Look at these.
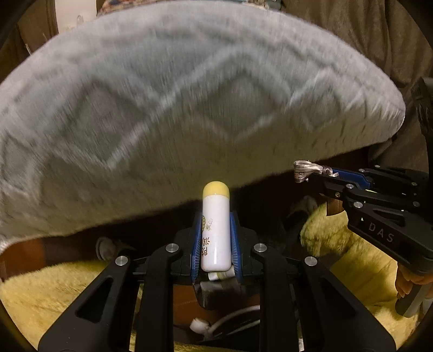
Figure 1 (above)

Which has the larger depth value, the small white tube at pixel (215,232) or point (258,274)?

the small white tube at pixel (215,232)

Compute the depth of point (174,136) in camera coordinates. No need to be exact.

The depth is 11 centimetres.

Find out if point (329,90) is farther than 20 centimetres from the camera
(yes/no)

no

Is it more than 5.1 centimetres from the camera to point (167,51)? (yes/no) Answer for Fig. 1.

yes

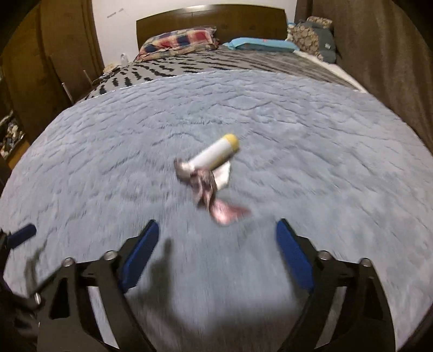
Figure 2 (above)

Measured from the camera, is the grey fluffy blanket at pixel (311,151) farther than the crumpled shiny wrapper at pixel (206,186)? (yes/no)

yes

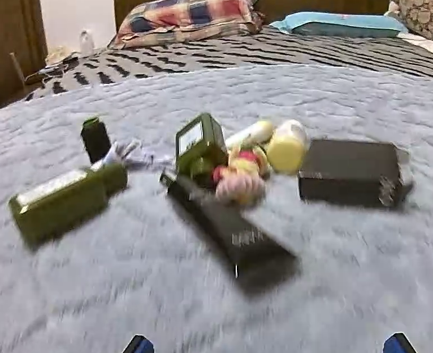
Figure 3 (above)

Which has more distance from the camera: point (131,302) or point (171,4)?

It's point (171,4).

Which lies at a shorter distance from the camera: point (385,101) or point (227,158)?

Point (227,158), it seems.

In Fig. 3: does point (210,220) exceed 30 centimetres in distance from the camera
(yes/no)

no

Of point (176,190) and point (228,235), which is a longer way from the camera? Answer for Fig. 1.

Point (176,190) is more distant.

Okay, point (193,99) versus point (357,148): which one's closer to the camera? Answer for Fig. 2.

It's point (357,148).

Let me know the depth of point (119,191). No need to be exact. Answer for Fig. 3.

The depth is 30 centimetres.

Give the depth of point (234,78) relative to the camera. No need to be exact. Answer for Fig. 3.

Around 63 centimetres.

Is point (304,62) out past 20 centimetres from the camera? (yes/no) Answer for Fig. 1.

no

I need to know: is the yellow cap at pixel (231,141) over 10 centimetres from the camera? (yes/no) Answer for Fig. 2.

yes

